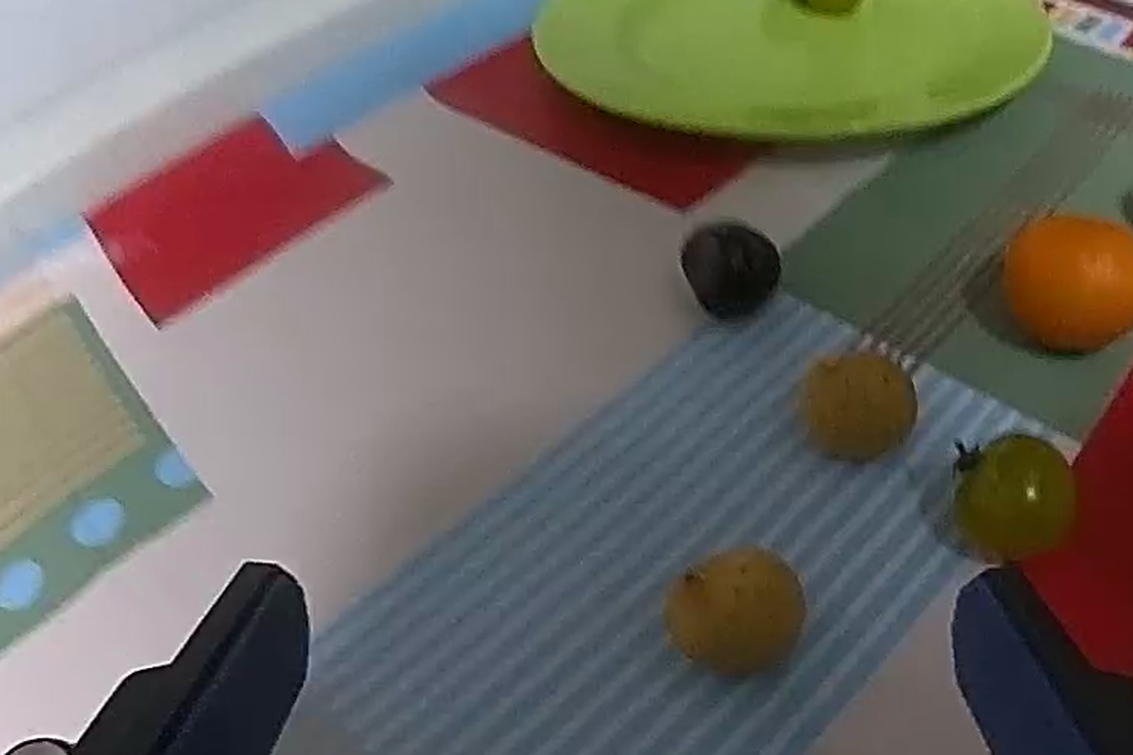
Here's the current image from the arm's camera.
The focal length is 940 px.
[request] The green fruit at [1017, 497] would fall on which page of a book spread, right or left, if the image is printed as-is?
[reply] Right.
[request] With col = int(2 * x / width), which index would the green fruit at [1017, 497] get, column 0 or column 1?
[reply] Column 1.
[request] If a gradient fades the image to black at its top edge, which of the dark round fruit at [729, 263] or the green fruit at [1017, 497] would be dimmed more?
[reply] The dark round fruit.
